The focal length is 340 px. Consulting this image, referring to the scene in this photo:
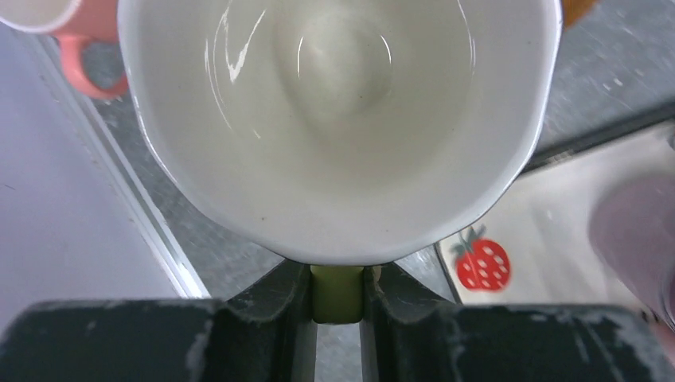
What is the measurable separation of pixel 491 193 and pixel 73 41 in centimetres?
24.6

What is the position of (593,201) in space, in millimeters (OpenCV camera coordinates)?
(193, 7, 263)

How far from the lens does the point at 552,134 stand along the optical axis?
0.848 feet

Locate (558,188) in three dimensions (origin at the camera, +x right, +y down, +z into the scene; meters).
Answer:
(0.167, -0.003, 0.264)

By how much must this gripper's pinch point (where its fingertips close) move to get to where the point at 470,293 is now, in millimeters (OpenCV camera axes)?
(112, 69, 146)

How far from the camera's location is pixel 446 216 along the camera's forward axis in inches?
3.10

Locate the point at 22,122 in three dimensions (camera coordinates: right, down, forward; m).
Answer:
(-0.310, -0.067, 0.331)

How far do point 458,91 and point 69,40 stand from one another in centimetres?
23.0

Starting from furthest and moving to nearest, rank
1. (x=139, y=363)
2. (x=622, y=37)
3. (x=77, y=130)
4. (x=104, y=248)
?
(x=77, y=130), (x=104, y=248), (x=622, y=37), (x=139, y=363)

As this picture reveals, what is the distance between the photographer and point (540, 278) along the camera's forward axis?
287 mm

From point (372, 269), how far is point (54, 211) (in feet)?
1.20

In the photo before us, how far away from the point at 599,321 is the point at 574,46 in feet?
0.91

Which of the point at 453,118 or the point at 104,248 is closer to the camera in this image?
the point at 453,118

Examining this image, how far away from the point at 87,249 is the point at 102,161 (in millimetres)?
104

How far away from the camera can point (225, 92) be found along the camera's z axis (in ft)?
0.30

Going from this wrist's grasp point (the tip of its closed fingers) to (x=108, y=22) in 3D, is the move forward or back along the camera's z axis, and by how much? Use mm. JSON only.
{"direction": "forward", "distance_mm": 59}

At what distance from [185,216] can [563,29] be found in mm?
348

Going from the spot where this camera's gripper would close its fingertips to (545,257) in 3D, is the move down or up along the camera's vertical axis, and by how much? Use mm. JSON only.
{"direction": "down", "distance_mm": 35}

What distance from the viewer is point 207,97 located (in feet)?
0.28

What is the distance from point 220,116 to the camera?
0.09 m

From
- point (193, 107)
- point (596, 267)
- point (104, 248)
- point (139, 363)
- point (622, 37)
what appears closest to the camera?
point (139, 363)

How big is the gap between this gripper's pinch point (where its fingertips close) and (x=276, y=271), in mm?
59

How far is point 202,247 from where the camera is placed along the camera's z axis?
1.112 ft

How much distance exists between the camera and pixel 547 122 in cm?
25.7

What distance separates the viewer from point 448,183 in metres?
0.08

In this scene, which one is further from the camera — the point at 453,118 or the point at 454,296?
the point at 454,296

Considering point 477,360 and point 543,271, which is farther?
point 543,271
